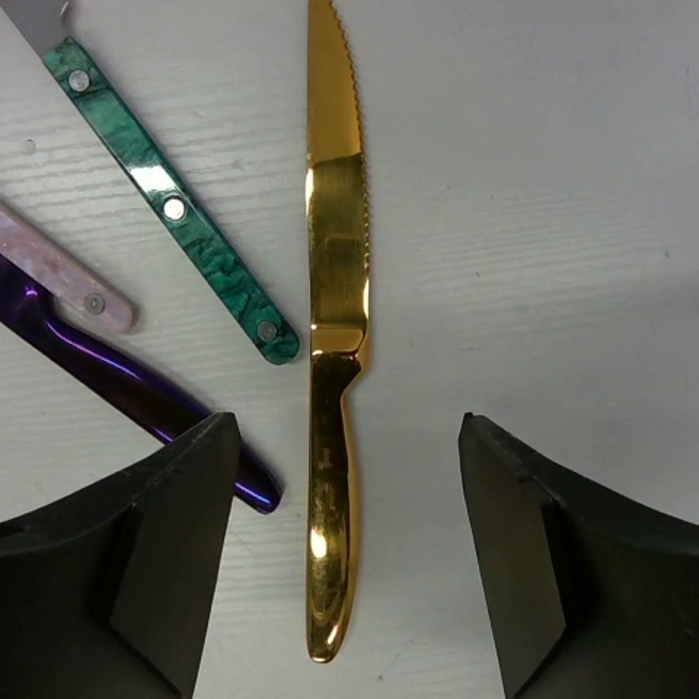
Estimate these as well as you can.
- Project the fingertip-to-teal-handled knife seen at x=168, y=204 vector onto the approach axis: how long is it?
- 0.063 m
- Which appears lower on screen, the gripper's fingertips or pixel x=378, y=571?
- pixel x=378, y=571
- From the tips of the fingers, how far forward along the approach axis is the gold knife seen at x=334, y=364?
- 0.033 m
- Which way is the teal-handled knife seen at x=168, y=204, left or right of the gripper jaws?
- left
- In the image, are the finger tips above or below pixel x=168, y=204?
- below
